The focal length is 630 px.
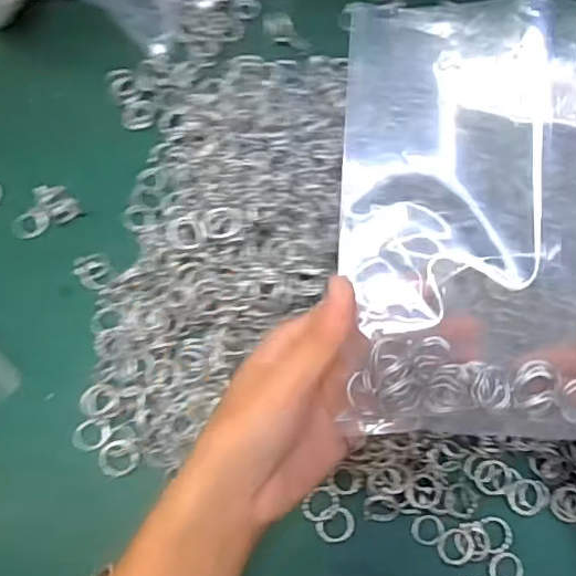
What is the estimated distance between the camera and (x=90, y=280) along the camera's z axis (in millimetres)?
514

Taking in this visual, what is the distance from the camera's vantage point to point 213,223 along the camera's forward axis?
1.516 ft

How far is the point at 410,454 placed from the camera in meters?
0.408

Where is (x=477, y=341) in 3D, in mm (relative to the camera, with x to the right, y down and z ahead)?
(139, 40, 435)

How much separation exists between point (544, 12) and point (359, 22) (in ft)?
0.256

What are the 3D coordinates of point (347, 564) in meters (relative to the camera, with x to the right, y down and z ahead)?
(0.042, 0.188, 0.403)

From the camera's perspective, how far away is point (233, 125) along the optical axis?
503 millimetres

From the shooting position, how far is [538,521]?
0.386 m

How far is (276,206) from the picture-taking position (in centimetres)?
47.1

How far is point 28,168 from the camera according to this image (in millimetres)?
577

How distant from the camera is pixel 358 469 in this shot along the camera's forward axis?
0.420 meters

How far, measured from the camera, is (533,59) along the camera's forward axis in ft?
0.865

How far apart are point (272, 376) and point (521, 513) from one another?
239mm

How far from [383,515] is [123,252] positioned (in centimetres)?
29.0

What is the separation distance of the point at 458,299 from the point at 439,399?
17.5 cm

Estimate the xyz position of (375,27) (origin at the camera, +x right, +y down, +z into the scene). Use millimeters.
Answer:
(41, -110, 283)
